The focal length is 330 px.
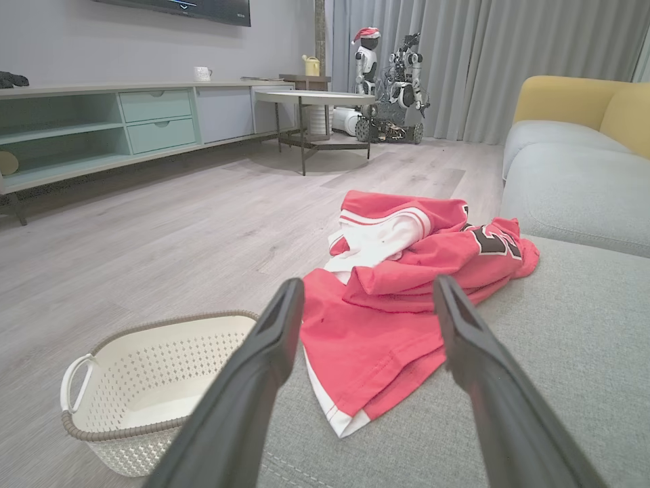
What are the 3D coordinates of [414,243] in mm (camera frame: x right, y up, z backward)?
(93, 0, -338)

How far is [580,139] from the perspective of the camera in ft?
5.125

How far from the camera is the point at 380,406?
240mm

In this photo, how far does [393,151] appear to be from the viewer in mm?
2916

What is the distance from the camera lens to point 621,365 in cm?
24.1

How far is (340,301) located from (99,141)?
6.669ft

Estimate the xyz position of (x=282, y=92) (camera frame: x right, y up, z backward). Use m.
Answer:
(-0.265, 0.974, -2.210)

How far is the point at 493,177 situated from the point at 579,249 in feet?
6.557

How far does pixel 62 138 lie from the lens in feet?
5.934

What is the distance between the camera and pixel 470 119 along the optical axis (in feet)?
11.435

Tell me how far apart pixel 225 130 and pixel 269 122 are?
469 mm

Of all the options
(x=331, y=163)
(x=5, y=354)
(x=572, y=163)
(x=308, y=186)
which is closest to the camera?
(x=5, y=354)

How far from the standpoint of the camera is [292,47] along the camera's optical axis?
10.497 feet

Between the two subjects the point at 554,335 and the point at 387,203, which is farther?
the point at 387,203

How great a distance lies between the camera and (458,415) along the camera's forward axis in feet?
0.746

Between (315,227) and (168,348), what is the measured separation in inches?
33.36

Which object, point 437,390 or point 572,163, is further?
point 572,163

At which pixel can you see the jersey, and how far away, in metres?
(401, 299), 0.308 metres
